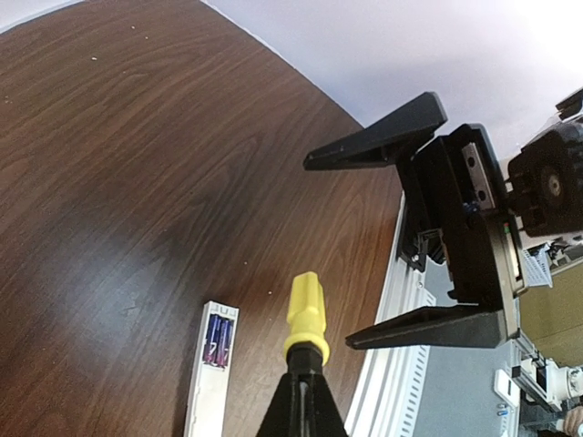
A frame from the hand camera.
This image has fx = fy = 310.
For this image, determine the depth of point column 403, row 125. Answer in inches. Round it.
Depth: 6 inches.
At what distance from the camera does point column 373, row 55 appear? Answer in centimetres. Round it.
It's 55 centimetres away.
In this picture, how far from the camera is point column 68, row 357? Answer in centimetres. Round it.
It's about 19 centimetres away.
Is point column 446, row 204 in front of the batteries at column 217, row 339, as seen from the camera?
Yes.
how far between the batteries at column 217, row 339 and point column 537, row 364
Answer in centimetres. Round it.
95 centimetres or so.
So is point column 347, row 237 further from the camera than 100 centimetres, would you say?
No.
